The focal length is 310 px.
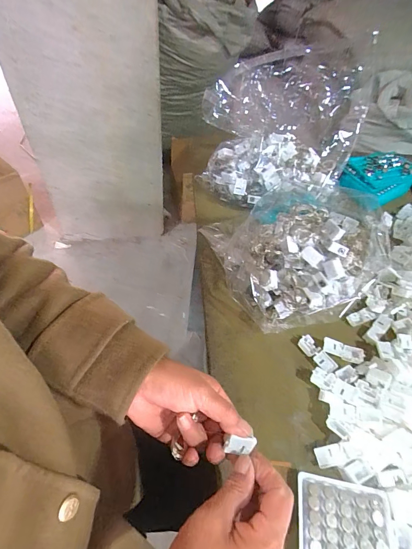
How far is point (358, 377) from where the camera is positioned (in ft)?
1.287

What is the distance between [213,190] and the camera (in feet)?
1.942

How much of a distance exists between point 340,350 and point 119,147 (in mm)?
934

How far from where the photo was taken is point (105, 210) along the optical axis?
1269 mm

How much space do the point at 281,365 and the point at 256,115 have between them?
0.394 m

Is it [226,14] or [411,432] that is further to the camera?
[226,14]

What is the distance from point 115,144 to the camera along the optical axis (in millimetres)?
1028

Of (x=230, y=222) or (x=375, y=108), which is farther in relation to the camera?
(x=375, y=108)

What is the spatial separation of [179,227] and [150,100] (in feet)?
2.054

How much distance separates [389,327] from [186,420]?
13.09 inches

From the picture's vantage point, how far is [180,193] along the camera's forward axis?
4.481 ft

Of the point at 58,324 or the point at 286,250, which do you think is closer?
the point at 58,324

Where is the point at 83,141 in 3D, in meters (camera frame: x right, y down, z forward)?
(-0.399, -0.431, 1.013)

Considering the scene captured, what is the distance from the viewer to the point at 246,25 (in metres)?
1.084

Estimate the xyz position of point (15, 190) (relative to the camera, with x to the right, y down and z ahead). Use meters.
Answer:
(-0.728, -0.323, 1.193)

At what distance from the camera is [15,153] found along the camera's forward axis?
1631 millimetres

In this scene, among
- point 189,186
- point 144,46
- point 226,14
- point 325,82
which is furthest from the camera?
point 189,186

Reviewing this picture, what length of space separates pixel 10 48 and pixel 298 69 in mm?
747

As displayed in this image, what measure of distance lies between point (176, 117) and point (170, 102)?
0.079 meters

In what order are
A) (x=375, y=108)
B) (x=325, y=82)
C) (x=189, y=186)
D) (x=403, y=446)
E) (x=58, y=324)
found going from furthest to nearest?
(x=375, y=108) > (x=189, y=186) > (x=325, y=82) > (x=403, y=446) > (x=58, y=324)

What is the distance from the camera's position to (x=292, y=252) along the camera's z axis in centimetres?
40.5

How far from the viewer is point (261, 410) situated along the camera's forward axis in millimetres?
370

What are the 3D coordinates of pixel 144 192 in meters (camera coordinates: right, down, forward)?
(-0.241, -0.320, 1.209)
